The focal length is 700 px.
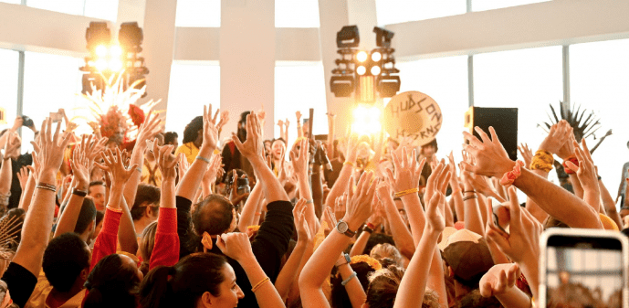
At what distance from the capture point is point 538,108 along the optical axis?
11547 millimetres

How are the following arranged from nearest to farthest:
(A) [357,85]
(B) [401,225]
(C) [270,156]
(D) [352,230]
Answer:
1. (D) [352,230]
2. (B) [401,225]
3. (C) [270,156]
4. (A) [357,85]

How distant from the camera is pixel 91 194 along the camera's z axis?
13.6 feet

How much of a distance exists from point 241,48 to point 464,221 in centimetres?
818

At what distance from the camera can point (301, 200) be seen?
270 centimetres

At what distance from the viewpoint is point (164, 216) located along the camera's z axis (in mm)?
2585

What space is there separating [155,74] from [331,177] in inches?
207

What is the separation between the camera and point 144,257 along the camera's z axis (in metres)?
2.71

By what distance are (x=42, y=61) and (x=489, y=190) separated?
32.7ft

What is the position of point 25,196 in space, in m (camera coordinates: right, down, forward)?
(-1.65, 0.24, 3.86)

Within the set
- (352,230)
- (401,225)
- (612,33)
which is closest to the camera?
(352,230)

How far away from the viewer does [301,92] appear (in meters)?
12.6

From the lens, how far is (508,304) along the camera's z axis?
171 centimetres

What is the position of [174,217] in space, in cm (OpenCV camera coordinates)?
(-53, 24, 262)

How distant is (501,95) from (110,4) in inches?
274

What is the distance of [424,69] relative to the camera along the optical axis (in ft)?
40.7

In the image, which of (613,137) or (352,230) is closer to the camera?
(352,230)

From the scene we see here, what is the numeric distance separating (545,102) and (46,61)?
26.9 feet

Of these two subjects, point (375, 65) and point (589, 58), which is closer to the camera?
point (375, 65)

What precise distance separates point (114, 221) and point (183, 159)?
1.35m

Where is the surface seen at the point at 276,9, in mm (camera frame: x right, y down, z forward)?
(-702, -2612, 12687)

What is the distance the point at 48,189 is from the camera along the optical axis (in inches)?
99.0

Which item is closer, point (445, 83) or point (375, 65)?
point (375, 65)
